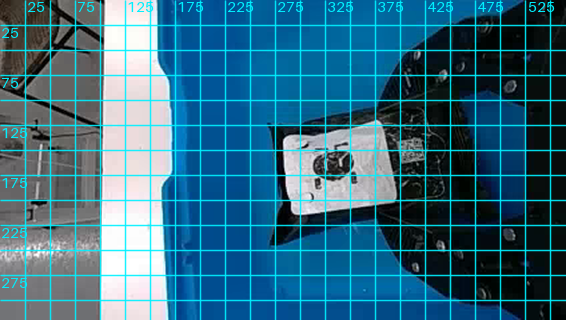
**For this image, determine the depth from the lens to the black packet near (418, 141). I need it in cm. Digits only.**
16.5

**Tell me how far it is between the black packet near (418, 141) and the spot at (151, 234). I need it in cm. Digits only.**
26.6

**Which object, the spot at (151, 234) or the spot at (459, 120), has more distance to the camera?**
spot at (151, 234)

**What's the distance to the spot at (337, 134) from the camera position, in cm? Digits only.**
17.5

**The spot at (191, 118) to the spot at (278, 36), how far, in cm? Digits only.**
11.7

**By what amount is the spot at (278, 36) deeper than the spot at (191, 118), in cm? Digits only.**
5.7

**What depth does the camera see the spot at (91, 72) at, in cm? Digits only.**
175.9

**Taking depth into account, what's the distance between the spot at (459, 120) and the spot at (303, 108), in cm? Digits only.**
11.5

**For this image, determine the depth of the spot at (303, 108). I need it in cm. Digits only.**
24.2

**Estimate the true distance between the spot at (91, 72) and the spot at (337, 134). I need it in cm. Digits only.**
206.1

